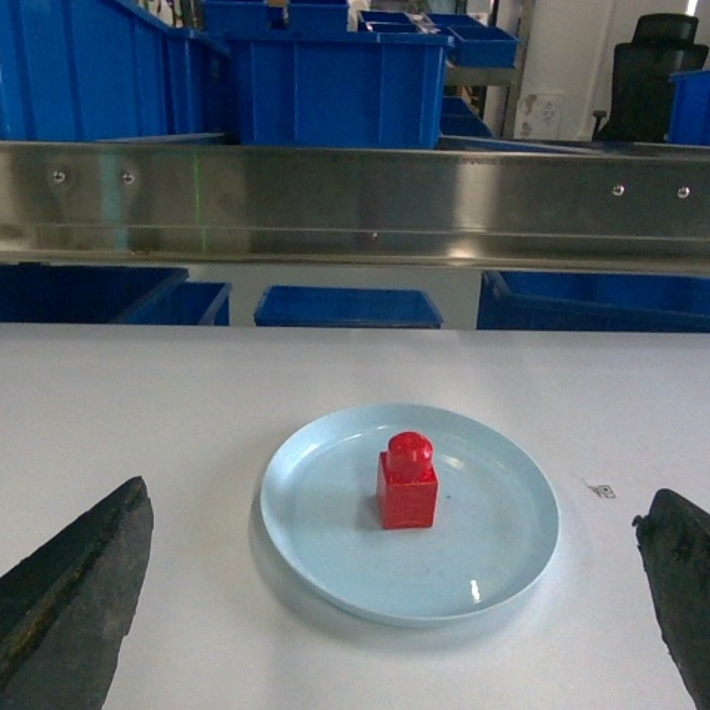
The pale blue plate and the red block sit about 0.06 m from each other.
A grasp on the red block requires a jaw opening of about 0.03 m.
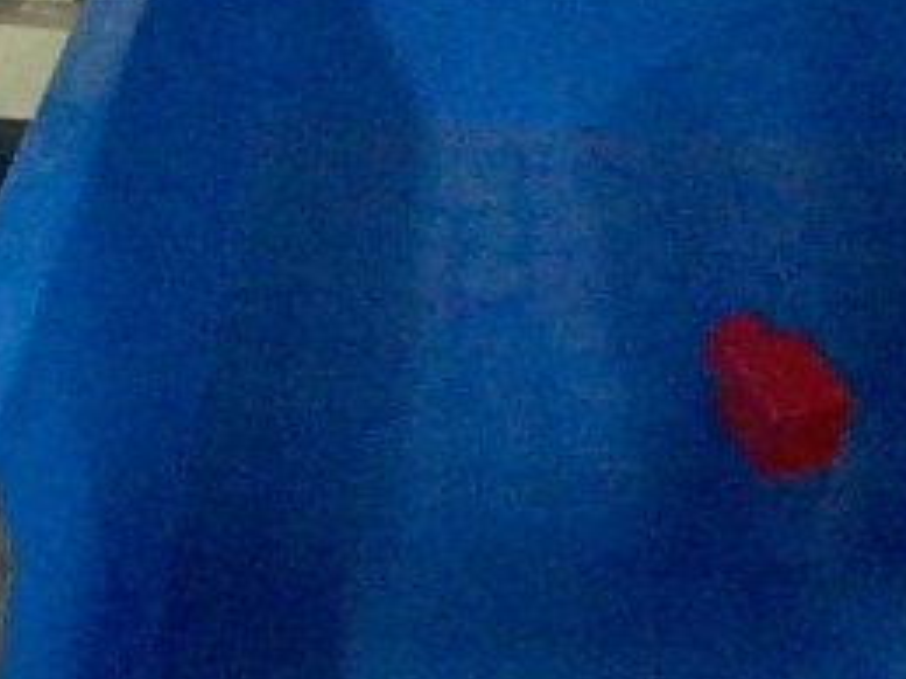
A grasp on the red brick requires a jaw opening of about 0.05 m.
